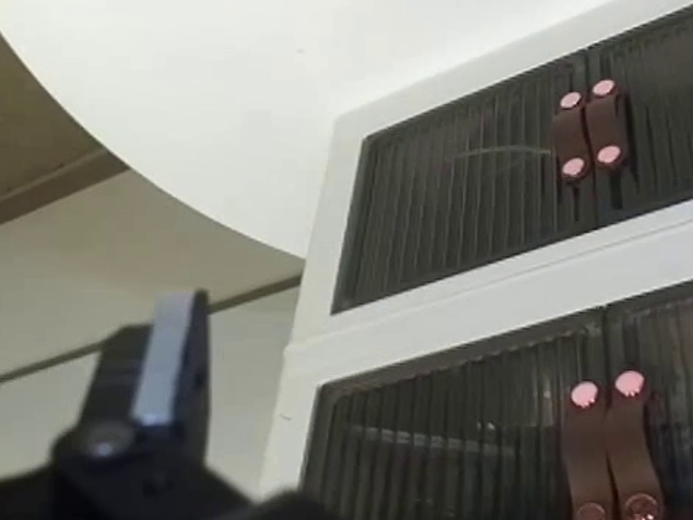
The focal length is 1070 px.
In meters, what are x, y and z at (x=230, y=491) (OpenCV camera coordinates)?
(-0.012, 0.023, 0.108)

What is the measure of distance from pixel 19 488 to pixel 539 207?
61.9 cm

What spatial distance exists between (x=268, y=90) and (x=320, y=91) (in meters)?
0.046

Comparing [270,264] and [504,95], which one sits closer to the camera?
[504,95]

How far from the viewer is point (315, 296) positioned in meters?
0.771

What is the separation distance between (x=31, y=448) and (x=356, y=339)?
2.750 feet

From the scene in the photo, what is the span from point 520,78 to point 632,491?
0.388m

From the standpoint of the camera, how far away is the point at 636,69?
0.752 metres

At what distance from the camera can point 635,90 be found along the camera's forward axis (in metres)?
0.739

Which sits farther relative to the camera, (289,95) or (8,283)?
(8,283)

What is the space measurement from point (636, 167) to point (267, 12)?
1.181 feet

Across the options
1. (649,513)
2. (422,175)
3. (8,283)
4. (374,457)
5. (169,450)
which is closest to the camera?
(169,450)

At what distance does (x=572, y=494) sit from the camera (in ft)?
1.791

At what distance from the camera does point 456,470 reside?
59.5 cm

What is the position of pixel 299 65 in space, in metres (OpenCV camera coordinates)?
(-0.041, -0.170, 0.928)

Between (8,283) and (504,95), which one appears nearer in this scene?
(504,95)

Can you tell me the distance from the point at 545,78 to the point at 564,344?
0.873 feet

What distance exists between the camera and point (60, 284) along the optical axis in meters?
1.677

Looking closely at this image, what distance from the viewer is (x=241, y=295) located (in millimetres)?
1349

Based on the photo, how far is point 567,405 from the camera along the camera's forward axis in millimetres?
579

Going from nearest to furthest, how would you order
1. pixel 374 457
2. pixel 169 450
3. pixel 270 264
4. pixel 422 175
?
pixel 169 450 < pixel 374 457 < pixel 422 175 < pixel 270 264

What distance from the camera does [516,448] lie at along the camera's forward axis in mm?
584

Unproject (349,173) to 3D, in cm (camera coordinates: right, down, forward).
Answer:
(0.2, -7.0, 86.6)
